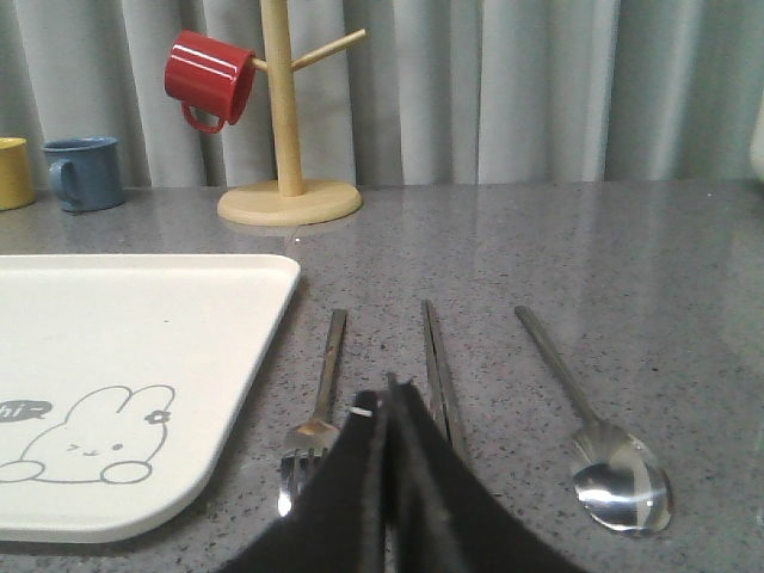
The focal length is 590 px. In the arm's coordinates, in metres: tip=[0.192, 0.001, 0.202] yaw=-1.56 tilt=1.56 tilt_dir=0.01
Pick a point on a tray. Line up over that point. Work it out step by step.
Tray: pixel (179, 359)
Where the gripper would land: below the image
Offset right in the image ≈ -0.123 m
Offset up in the image ≈ 0.192 m
Image right, in the arm's axes = (cos(yaw), sin(yaw)) = (cos(-1.56), sin(-1.56)) = (0.011, -1.000)
Image up, in the arm's axes = (-sin(yaw), cos(yaw)) = (1.000, 0.011)
Move = offset right * image right + offset up * image up = -0.123 * (0.011, -1.000) + 0.192 * (1.000, 0.011) = (0.191, 0.125) m
Target = tip + move = (0.192, 0.001) + (0.191, 0.125) = (0.383, 0.126) m
Distance to move = sqrt(0.191^2 + 0.125^2) = 0.228 m
Lined up to begin with (within 0.02 m)? 0.228 >= 0.02, so no
